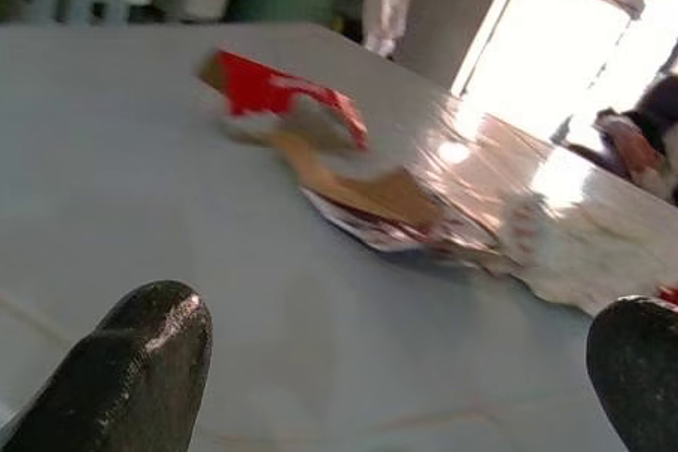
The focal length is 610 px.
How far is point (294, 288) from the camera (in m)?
0.286
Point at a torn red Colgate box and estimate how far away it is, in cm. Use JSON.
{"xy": [258, 88], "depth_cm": 40.5}
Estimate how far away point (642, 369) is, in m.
0.088
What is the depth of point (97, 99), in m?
0.370
